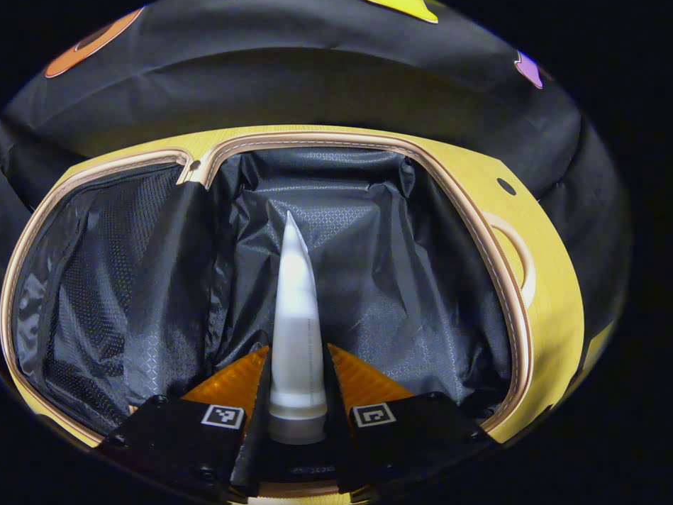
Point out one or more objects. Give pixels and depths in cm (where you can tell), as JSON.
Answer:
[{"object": "white tube", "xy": [296, 293]}, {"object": "suitcase", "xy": [486, 230], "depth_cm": 13.7}, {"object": "mesh pocket", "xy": [82, 279]}]

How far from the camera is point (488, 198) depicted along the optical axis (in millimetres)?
332

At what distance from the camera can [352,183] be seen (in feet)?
0.70

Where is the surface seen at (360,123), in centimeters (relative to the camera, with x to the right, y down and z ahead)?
(4.9, -24.0, 31.3)

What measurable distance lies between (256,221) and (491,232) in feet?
0.64

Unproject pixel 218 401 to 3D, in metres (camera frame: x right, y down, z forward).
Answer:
(-0.047, 0.074, 0.066)

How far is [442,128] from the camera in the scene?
13.00 inches

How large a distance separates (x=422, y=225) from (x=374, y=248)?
0.05 meters

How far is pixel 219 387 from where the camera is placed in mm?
78

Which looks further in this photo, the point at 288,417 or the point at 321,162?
the point at 321,162

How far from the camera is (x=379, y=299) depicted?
17.8 cm

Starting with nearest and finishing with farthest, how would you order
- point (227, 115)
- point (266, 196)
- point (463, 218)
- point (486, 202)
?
1. point (463, 218)
2. point (266, 196)
3. point (227, 115)
4. point (486, 202)

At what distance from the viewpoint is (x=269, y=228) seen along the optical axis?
0.19 metres

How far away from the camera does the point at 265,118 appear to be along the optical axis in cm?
27.3

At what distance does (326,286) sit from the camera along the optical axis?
0.17 metres

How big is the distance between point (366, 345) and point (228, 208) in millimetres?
174

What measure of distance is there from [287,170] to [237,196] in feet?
0.18

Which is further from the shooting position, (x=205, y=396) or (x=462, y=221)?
(x=462, y=221)
